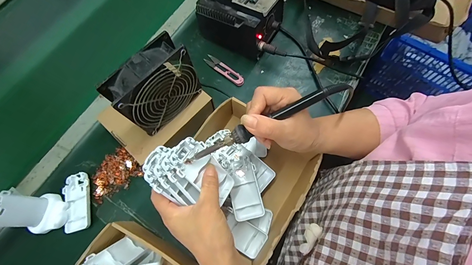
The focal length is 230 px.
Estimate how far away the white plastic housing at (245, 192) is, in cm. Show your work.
Endpoints: (242, 156), (257, 218)
True size ~ 9.9 cm
Size in the image = sqrt((257 - 242)**2 + (218 - 156)**2) = 64 px
Depth = focal length * true size / size in the image = 230 * 9.9 / 64 = 35.6 cm
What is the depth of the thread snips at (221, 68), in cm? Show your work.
Endpoints: (205, 58), (242, 85)
True size ~ 9.5 cm
Size in the image = sqrt((242 - 205)**2 + (85 - 58)**2) = 46 px
Depth = focal length * true size / size in the image = 230 * 9.5 / 46 = 47.5 cm
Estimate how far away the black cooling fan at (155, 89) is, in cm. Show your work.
Endpoints: (116, 110), (186, 48)
True size ~ 14.0 cm
Size in the image = sqrt((186 - 116)**2 + (110 - 48)**2) = 94 px
Depth = focal length * true size / size in the image = 230 * 14.0 / 94 = 34.3 cm
